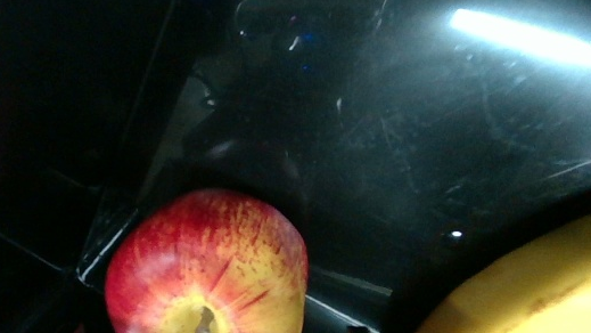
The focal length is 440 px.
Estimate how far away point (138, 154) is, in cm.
19.8
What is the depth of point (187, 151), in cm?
19.4
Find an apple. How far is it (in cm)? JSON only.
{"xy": [207, 279], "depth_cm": 13.8}
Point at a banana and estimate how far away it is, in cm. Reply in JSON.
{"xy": [526, 317], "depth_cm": 15.9}
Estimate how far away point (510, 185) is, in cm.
17.8
